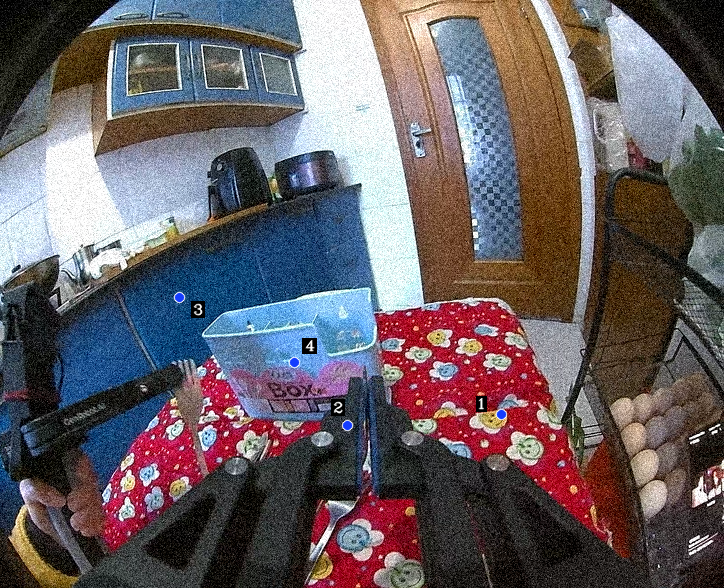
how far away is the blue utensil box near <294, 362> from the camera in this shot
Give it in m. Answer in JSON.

{"estimate_m": 0.266}

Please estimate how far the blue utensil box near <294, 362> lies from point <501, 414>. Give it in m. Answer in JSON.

{"estimate_m": 0.219}

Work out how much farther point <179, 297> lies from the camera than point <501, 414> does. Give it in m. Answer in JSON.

{"estimate_m": 0.381}

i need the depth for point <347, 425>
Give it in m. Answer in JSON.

{"estimate_m": 0.088}

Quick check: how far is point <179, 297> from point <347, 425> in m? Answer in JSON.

{"estimate_m": 0.737}

